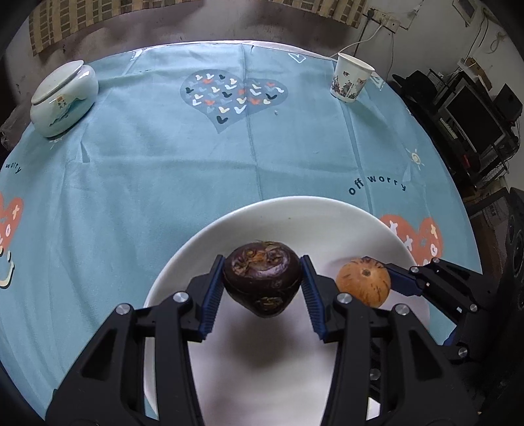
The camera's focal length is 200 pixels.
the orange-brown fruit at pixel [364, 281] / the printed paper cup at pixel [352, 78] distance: 13 inches
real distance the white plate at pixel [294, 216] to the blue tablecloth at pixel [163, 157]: 6 inches
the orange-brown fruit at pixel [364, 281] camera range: 5 inches
